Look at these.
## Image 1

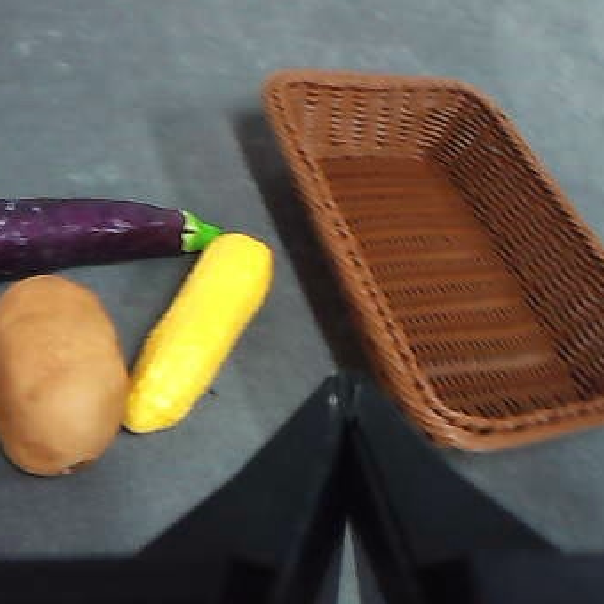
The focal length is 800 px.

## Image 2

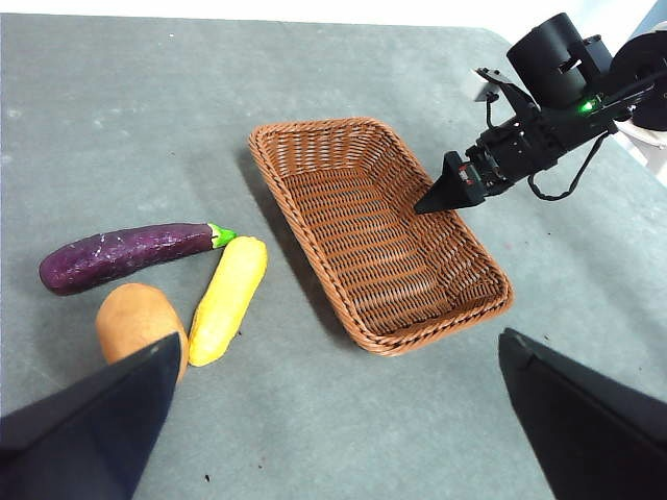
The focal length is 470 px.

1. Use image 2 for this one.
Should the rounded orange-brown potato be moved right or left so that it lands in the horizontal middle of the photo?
Right
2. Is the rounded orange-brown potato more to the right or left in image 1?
Left
